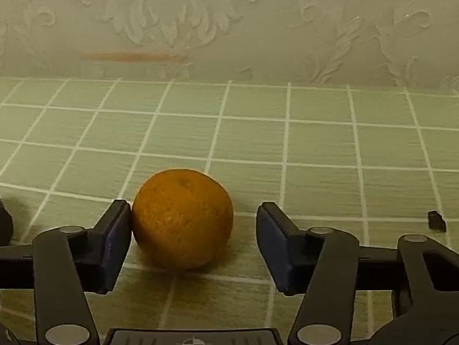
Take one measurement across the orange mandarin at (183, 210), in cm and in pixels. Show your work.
Real size: about 3.9 cm
Edge pixels: (183, 169), (183, 270)
Size in pixels = 270 - 169 = 101 px
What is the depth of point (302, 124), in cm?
23.7
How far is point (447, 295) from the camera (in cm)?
6.1
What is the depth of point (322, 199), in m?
0.19
